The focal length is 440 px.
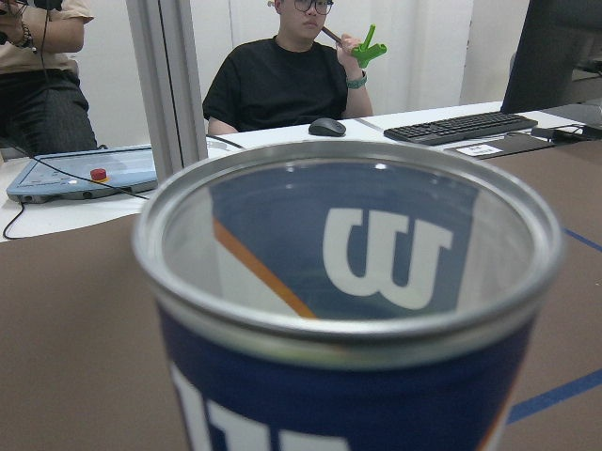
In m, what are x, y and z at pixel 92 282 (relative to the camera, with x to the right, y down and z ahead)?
(-0.206, 0.054, 0.431)

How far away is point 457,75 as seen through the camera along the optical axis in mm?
2200

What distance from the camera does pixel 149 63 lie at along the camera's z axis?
457 millimetres

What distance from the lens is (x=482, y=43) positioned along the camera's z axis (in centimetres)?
213.8

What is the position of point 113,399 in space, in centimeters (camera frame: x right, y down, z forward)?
(-13.1, 12.1, 30.5)

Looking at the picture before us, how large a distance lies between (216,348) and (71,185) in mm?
855

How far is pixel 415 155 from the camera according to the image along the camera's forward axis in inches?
8.53

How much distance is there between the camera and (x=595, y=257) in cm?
45.4

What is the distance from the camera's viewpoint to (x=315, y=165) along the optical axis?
0.21 metres

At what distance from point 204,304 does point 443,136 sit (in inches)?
44.29

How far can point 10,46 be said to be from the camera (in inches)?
49.66

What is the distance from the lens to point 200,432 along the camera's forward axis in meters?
0.14

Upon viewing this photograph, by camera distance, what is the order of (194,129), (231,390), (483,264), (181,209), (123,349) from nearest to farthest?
(231,390)
(181,209)
(483,264)
(123,349)
(194,129)

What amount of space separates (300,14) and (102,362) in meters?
1.34

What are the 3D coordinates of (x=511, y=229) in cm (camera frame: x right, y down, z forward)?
(10.0, 0.1, 20.7)

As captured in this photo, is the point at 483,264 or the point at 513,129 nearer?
the point at 483,264

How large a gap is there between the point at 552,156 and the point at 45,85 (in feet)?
4.41

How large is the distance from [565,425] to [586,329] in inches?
4.37

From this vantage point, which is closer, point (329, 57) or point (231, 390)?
point (231, 390)

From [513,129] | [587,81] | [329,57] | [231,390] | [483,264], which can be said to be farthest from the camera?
[329,57]

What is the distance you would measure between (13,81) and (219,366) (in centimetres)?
148.0

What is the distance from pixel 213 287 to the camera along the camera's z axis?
19.1 cm
